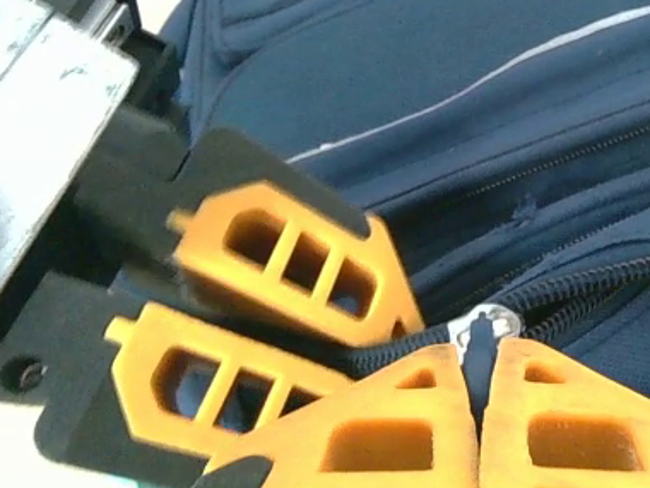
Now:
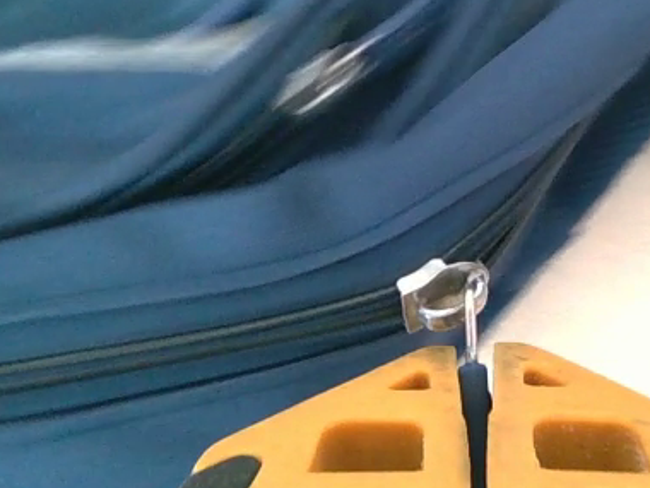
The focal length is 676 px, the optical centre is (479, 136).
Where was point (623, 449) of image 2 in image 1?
on the gripper
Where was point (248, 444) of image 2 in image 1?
on the gripper
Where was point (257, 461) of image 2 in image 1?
on the gripper
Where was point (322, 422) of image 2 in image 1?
on the gripper
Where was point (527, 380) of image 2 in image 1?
on the gripper
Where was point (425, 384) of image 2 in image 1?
on the gripper
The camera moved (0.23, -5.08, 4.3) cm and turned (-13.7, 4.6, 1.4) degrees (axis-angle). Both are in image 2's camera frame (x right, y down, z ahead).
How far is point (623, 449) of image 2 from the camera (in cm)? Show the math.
Same point in image 1: it moves with the camera, so can't triangulate
Depth ≈ 7.1 cm
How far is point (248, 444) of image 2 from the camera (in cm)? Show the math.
Same point in image 1: it moves with the camera, so can't triangulate
Depth ≈ 6.6 cm
